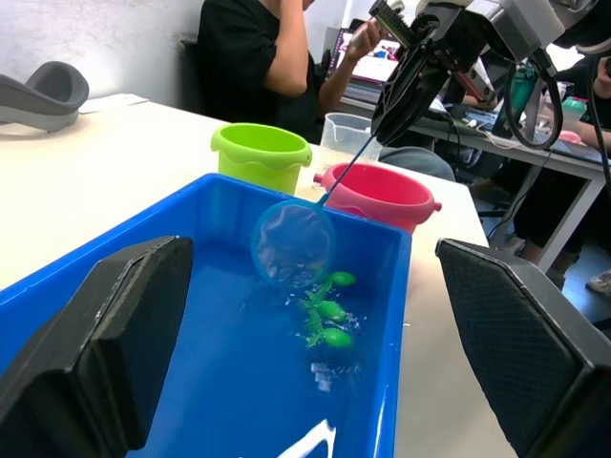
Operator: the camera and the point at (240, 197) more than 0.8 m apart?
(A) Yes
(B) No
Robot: B
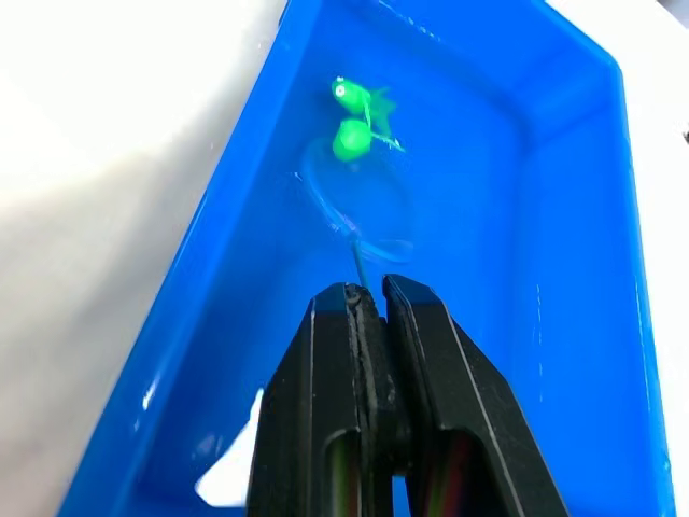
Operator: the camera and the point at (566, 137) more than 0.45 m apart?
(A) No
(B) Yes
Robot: A
